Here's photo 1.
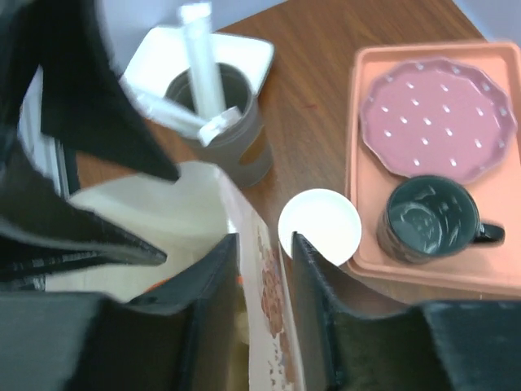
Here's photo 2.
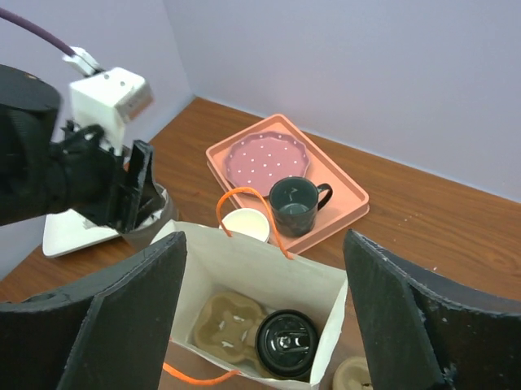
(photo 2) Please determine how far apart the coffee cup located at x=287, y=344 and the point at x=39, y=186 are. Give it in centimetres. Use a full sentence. In the real scene, the coffee cup located at x=287, y=344 and the point at x=39, y=186 are separated by 33.3 centimetres, point to point.
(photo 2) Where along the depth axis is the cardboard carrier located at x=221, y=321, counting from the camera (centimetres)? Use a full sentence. The estimated depth of the cardboard carrier located at x=221, y=321 from the camera is 56.9 centimetres.
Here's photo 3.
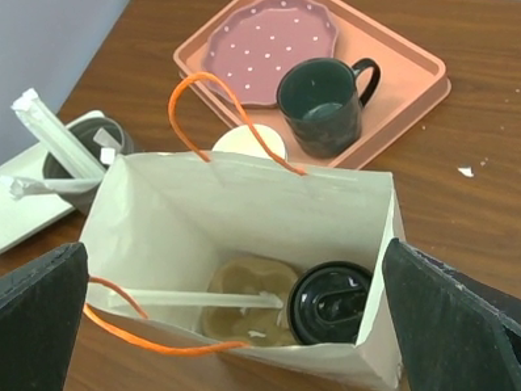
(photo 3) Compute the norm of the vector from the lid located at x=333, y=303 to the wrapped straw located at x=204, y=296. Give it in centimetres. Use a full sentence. The vector from the lid located at x=333, y=303 to the wrapped straw located at x=204, y=296 has a length of 12.8 centimetres.
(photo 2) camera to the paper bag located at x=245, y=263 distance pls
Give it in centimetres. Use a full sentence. The camera is separated from the paper bag located at x=245, y=263 by 41.2 centimetres.
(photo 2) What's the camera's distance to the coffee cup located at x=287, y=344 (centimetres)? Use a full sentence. The estimated depth of the coffee cup located at x=287, y=344 from the camera is 41.8 centimetres.
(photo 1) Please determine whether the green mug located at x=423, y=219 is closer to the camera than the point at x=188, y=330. No
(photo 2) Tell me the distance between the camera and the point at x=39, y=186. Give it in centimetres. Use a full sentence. The z-distance from the camera to the point at x=39, y=186 is 24.7 centimetres.
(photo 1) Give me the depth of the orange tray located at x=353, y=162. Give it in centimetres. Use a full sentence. The range from the camera to the orange tray located at x=353, y=162 is 43.7 centimetres.
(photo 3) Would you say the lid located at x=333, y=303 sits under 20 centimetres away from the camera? No
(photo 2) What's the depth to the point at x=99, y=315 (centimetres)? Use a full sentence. Seen from the camera, the point at x=99, y=315 lies at a depth of 7.4 centimetres.
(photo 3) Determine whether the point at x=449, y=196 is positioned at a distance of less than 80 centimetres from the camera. Yes
